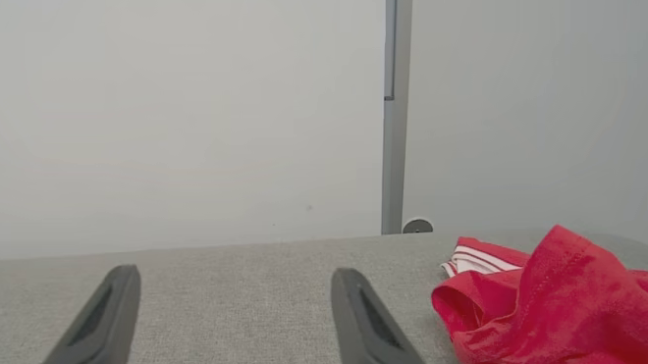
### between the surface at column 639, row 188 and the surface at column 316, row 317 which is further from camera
surface at column 639, row 188

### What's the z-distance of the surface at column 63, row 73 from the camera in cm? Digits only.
53.6

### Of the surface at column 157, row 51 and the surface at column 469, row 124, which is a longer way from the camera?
surface at column 469, row 124

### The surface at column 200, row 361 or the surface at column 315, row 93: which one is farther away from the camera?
surface at column 315, row 93

